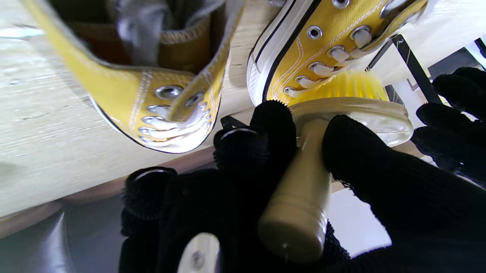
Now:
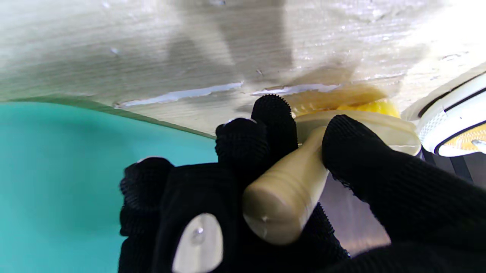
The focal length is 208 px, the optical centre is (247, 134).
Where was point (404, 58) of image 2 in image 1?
out of view
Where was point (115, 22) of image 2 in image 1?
out of view
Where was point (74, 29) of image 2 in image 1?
out of view
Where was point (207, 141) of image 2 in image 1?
out of view
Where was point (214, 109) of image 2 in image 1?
out of view
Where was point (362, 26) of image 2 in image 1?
out of view
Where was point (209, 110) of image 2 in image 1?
out of view
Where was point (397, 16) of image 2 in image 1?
out of view
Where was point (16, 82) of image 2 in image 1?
out of view
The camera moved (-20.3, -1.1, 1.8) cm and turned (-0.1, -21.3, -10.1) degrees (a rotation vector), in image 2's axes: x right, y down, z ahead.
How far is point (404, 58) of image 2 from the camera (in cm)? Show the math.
Match in image 1: out of view, so can't triangulate
Depth by eye ≈ 10.9 cm
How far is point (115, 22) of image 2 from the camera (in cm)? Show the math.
Match in image 1: out of view, so can't triangulate
Depth by eye ≈ 6.5 cm
